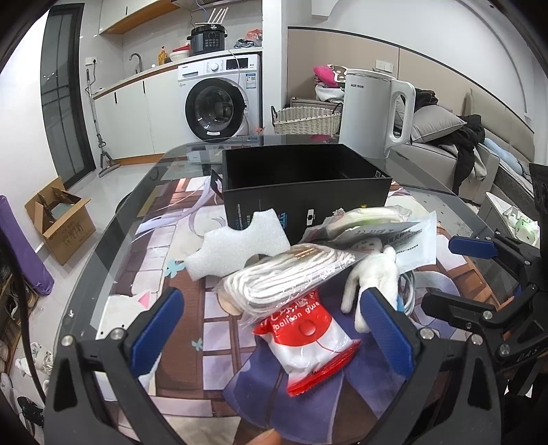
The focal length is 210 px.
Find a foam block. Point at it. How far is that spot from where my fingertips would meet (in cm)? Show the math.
Where the fingertips would meet: at (272, 282), depth ~ 13.1 cm
Foam block: at (227, 248), depth ~ 17.1 cm
Ahead = object depth - fingertip depth = 17.1 - 13.1 = 4.0 cm
Right of the fingertips ~ -3.8 cm
Down from the fingertips ~ -1.8 cm
Total distance = sqrt(ahead**2 + right**2 + down**2) = sqrt(4.0**2 + (-3.8)**2 + (-1.8)**2) = 5.8 cm
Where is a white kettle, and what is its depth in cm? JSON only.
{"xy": [372, 93], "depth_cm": 37.4}
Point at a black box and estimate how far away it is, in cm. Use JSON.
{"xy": [303, 186], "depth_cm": 18.1}
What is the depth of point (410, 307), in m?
0.14
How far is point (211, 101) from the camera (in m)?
1.32
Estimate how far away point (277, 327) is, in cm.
12.7
